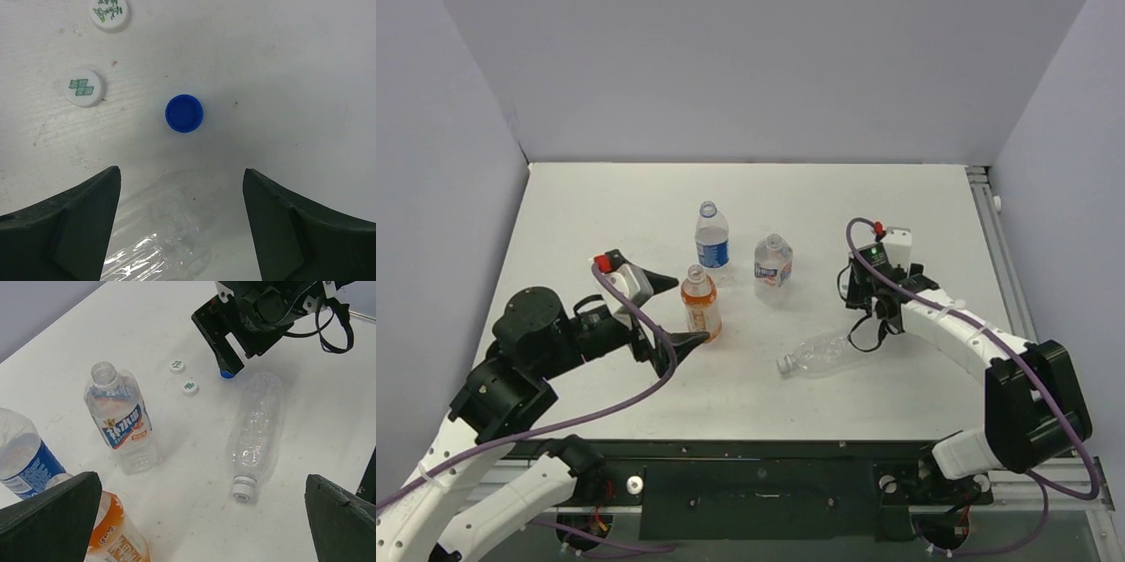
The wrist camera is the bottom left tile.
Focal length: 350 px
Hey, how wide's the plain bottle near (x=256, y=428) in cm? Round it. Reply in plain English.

Just about 8 centimeters.

